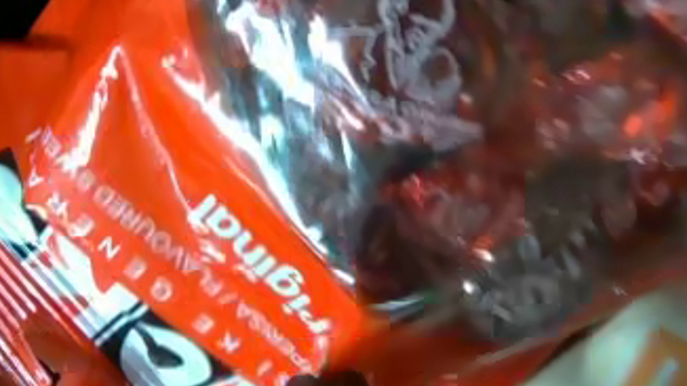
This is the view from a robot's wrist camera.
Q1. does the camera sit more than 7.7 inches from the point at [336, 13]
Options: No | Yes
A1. No

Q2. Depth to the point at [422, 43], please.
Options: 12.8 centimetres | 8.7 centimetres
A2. 8.7 centimetres

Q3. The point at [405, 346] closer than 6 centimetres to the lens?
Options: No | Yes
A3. No

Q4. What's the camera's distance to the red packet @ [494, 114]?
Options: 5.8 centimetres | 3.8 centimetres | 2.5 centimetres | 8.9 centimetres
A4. 8.9 centimetres

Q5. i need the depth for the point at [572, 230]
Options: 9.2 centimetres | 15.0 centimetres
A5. 9.2 centimetres

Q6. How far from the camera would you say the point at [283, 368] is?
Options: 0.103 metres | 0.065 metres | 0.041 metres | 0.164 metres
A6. 0.103 metres

